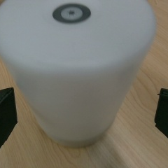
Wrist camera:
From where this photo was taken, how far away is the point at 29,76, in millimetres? Somewhere near 67 mm.
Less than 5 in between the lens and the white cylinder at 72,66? yep
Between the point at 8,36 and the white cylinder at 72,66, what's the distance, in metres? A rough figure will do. Roughly 0.04 m.
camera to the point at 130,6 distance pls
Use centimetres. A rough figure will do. Maybe 8 cm.
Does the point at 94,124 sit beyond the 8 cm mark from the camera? yep
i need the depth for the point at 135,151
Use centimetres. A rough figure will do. The point at 135,151 sits about 15 cm away.
